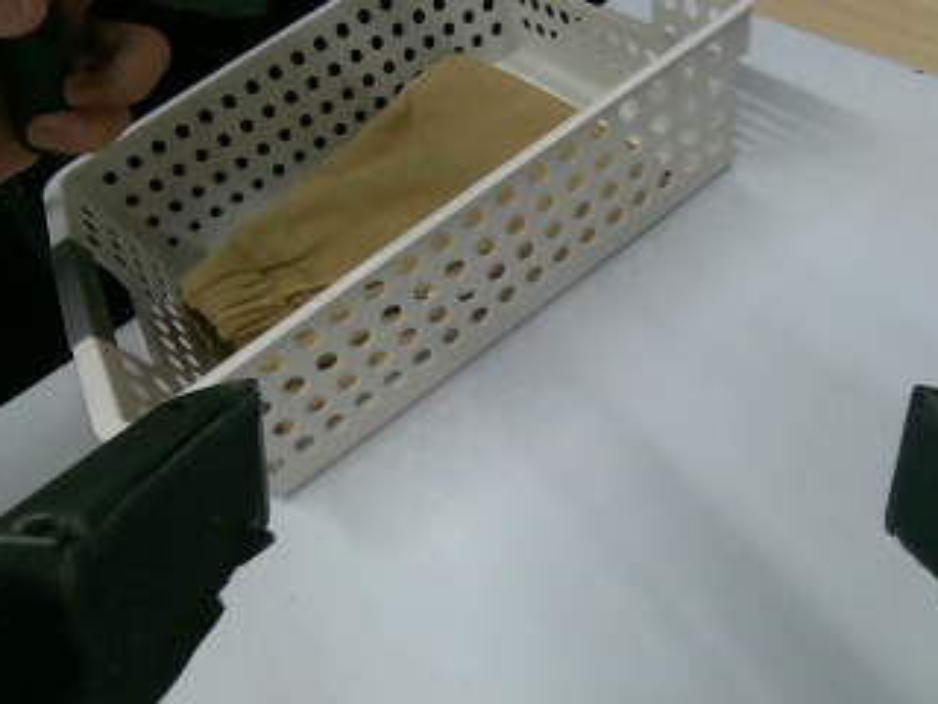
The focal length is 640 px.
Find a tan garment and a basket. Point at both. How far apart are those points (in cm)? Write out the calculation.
Tan garment: pixel (467, 115), depth ≈ 35.5 cm
Basket: pixel (148, 200), depth ≈ 35.2 cm
Offset in the image plane ≈ 18.4 cm
Depth offset = 35.5 - 35.2 = 0.3 cm
Straight-line distance = √(offset in the image plane² + depth offset²) = √(18.4² + 0.3²) = 18.4 cm
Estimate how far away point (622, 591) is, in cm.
21.7
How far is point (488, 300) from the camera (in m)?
0.271
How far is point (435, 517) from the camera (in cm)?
25.3
